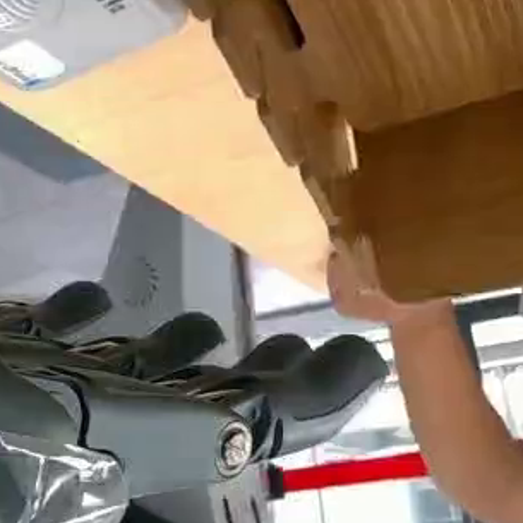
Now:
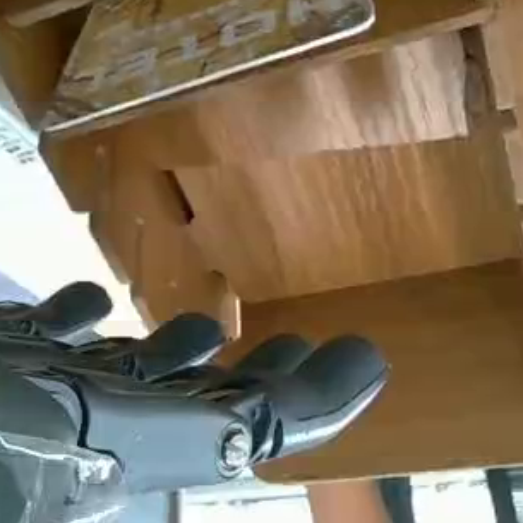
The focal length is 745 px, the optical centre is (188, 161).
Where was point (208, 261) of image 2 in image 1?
[319, 90]
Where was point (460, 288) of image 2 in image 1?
out of view
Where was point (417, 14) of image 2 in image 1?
out of view
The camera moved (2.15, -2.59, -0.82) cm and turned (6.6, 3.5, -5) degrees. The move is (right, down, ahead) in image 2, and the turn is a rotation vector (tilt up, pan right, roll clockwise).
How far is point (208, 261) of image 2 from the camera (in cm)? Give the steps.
Match in image 1: (319, 90)
Lens distortion: small
With the camera's turn undone = (319, 90) rotated by (-6.6, -3.5, 5) degrees = (274, 186)
Disparity in y = 186 - 261 = -75 px
Pixels from centre = 186 - 161 = 25 px
Depth = (focal length × move down - pixels from centre × move ahead) / disparity = (745 × (-2.59) - 25 × (-0.82)) / (-75) = (-1929.55 - (-20.5)) / (-75) = -1909.05 / (-75) = 25.5 cm
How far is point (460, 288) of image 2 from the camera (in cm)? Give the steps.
Match in image 1: out of view, so can't triangulate
Estimated depth ≈ 23.5 cm
